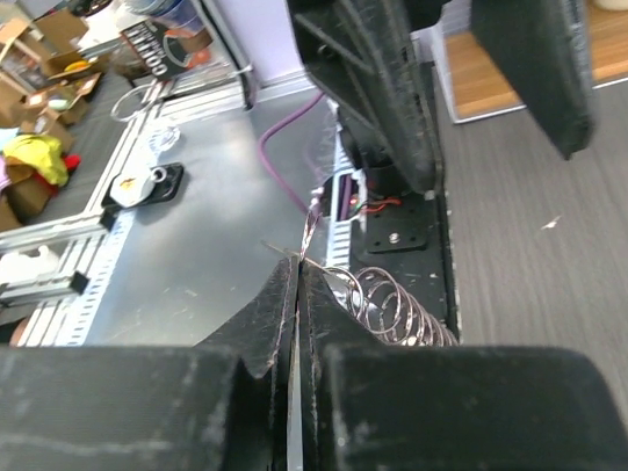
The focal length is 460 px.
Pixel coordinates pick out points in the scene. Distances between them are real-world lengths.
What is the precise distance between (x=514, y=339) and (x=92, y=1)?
124.6 cm

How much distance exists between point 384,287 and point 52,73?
138.83 inches

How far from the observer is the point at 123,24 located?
2.875 feet

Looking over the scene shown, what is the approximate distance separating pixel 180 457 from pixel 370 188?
52.2 centimetres

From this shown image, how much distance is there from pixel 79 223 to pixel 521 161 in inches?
25.69

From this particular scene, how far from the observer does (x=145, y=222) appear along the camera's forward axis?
702mm

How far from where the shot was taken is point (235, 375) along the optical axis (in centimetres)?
4.3

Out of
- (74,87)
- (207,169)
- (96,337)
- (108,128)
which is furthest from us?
(74,87)

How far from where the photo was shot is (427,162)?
0.421ft

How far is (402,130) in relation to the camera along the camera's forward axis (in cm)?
12.9

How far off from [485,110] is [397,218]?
0.194 m

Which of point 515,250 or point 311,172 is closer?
point 515,250

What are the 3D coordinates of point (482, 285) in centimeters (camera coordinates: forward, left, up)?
(45.2, -16.6, -4.9)

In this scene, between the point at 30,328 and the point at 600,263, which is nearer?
the point at 600,263

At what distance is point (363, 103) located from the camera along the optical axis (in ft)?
0.526

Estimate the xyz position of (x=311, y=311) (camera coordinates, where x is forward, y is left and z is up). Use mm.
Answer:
(99, 1, -16)

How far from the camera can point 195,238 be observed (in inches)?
25.09

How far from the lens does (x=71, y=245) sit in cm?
73.8

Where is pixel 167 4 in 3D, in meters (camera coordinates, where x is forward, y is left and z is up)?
(0.732, 0.243, 0.384)

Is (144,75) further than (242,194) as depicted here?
Yes

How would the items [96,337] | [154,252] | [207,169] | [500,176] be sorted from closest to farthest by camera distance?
1. [500,176]
2. [96,337]
3. [154,252]
4. [207,169]

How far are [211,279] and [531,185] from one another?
39.4 cm

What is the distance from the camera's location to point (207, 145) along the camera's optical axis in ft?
2.517
